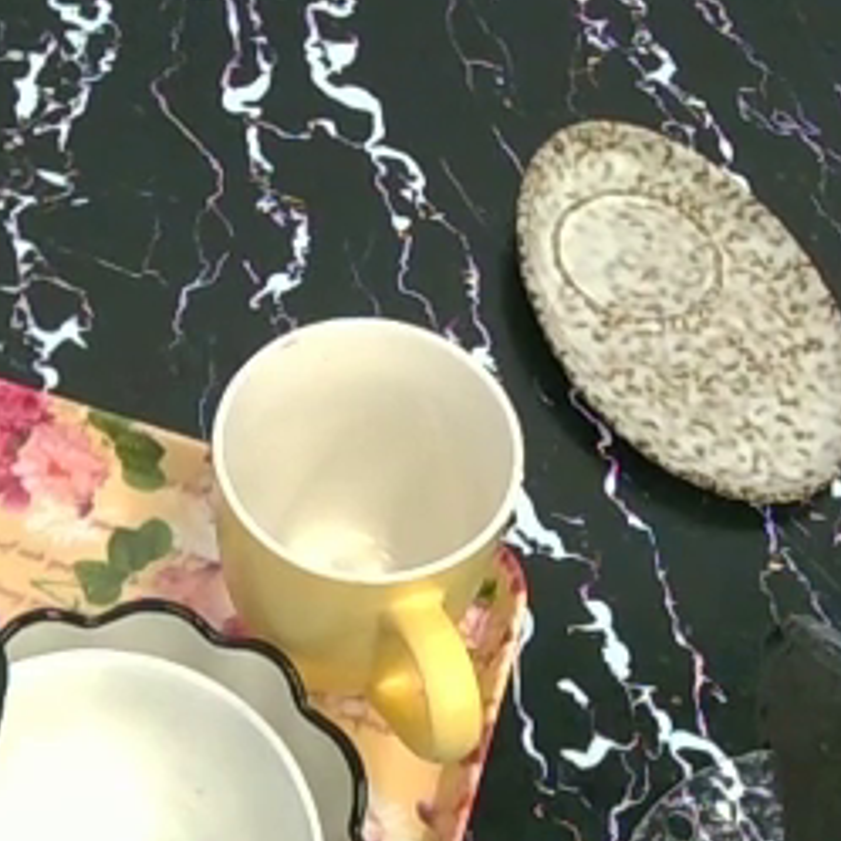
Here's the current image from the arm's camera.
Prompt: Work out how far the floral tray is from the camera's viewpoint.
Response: approximately 17.1 inches

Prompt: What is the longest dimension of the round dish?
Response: approximately 6.8 inches

